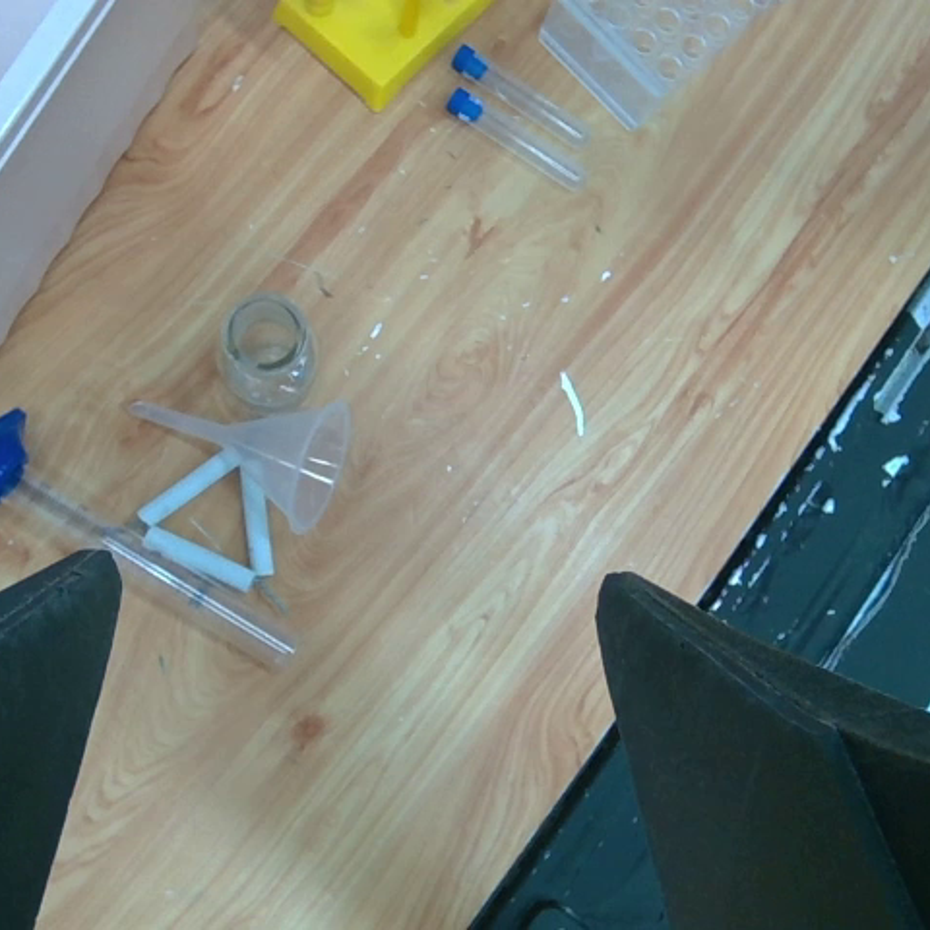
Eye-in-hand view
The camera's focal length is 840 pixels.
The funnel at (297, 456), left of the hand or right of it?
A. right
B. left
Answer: B.
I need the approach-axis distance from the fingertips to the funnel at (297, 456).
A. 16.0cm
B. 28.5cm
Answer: A.
